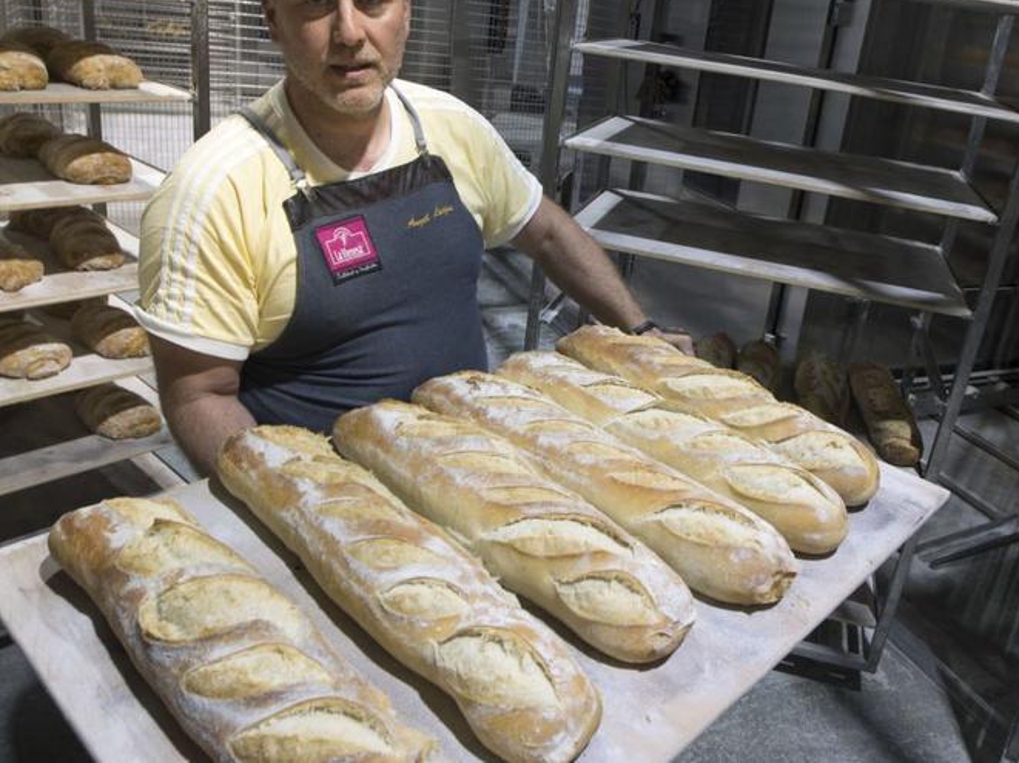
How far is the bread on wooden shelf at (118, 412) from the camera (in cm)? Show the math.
Edges: (77, 416), (157, 408)
Actual span ≈ 23.5 cm
Span in the image = sqrt((157 - 77)^2 + (416 - 408)^2) = 80 px
Focal length ≈ 890 px
Distance from the camera = focal length * actual span / span in the image = 890 * 23.5 / 80 = 261.4 cm
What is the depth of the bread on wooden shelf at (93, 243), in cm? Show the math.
Edges: (48, 244), (121, 244)
Actual span ≈ 20.0 cm
Span in the image = 121 - 48 = 73 px
Distance from the camera = focal length * actual span / span in the image = 890 * 20.0 / 73 = 243.8 cm
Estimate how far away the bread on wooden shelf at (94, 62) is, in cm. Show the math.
Edges: (44, 58), (143, 73)
Actual span ≈ 26.4 cm
Span in the image = sqrt((143 - 44)^2 + (73 - 58)^2) = 100 px
Distance from the camera = focal length * actual span / span in the image = 890 * 26.4 / 100 = 235.0 cm
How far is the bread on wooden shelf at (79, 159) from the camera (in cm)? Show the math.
Edges: (37, 154), (133, 169)
Actual span ≈ 25.5 cm
Span in the image = sqrt((133 - 37)^2 + (169 - 154)^2) = 97 px
Distance from the camera = focal length * actual span / span in the image = 890 * 25.5 / 97 = 234.0 cm
